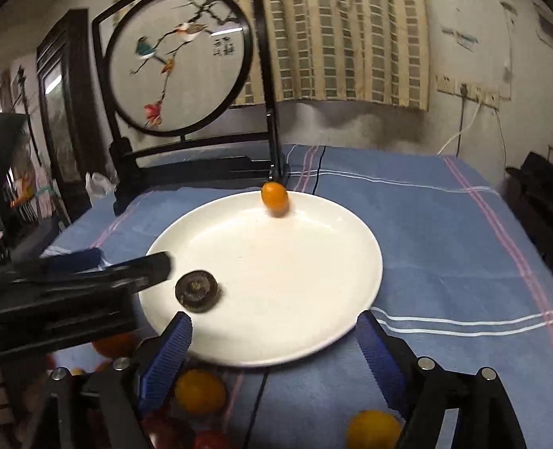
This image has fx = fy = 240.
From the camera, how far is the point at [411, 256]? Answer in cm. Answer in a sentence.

The point at [411, 256] is at a depth of 25.7 centimetres.

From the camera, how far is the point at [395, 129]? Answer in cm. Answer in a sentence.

The point at [395, 129] is at a depth of 90.7 centimetres.

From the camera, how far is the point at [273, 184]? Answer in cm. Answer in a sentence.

The point at [273, 184] is at a depth of 32.2 centimetres.

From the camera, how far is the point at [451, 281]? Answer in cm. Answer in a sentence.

The point at [451, 281] is at a depth of 21.6 centimetres.

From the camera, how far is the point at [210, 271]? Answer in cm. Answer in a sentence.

The point at [210, 271] is at a depth of 26.6 centimetres.

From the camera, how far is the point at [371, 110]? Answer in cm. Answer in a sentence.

The point at [371, 110] is at a depth of 89.6 centimetres.

